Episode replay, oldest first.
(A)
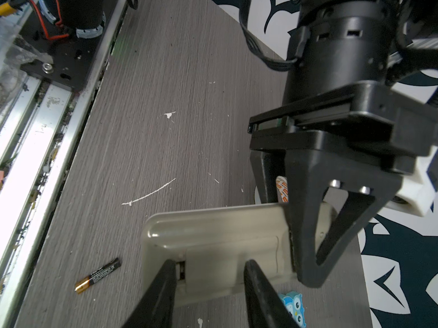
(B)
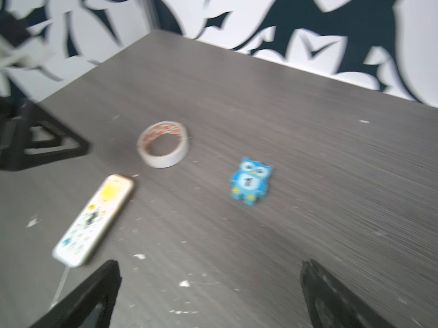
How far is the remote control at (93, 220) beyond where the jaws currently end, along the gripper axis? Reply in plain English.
Ignoring sideways offset, the remote control at (93, 220) is ahead of the fingertips along the tool axis by 158 mm.
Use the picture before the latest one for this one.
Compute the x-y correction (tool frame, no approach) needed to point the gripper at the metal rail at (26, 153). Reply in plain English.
The horizontal and vertical correction to target the metal rail at (26, 153) is 192 mm to the left and 5 mm up.
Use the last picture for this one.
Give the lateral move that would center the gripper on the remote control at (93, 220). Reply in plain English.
The side offset from the fingertips to the remote control at (93, 220) works out to 174 mm to the left.
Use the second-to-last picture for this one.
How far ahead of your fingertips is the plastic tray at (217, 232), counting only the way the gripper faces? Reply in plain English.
Projected onto the approach axis, the distance from the fingertips to the plastic tray at (217, 232) comes to 14 mm.
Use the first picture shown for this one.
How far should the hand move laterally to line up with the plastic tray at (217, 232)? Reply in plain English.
The TCP must translate sideways to align with the plastic tray at (217, 232), by 4 mm to the right.
